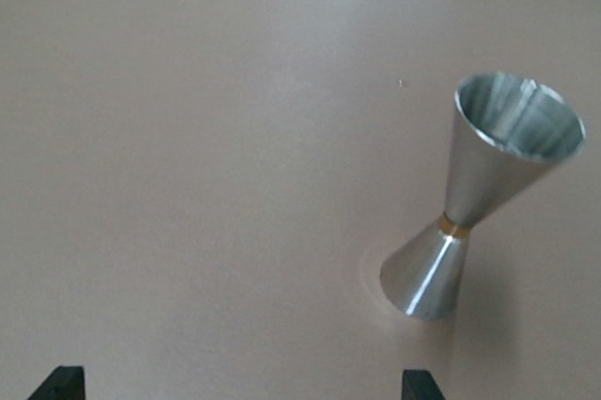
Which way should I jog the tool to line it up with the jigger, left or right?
right
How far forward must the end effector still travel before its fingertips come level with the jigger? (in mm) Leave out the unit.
45
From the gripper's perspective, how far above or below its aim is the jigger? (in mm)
up: 51
